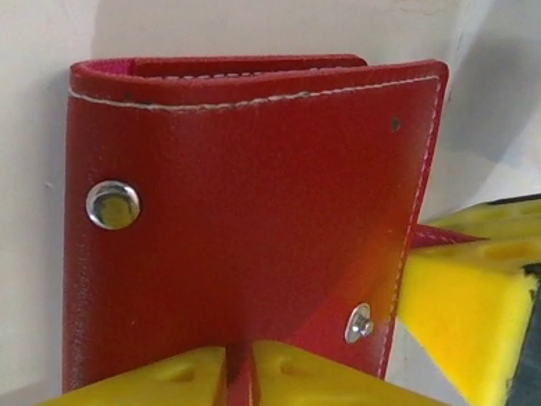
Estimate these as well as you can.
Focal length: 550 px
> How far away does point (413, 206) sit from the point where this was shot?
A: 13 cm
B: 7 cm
A
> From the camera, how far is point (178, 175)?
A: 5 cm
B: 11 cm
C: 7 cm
C
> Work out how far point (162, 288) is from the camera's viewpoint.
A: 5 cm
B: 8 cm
B
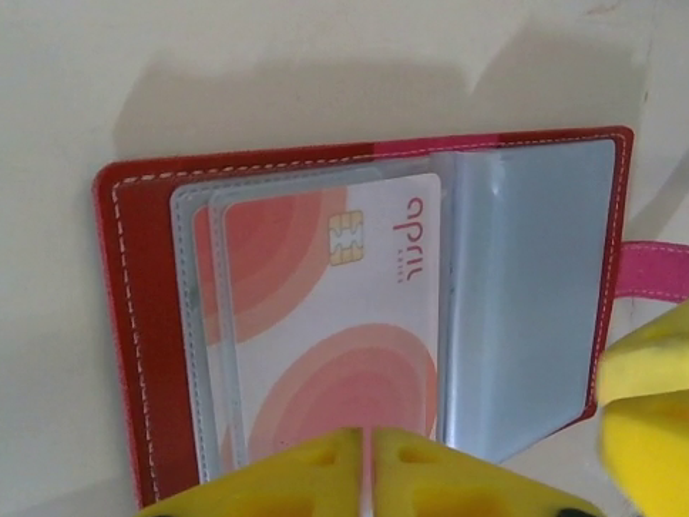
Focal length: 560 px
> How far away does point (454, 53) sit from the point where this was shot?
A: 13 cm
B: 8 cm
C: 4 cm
A
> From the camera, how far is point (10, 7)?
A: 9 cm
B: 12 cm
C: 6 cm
A
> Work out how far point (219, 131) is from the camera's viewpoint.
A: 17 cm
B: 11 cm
B
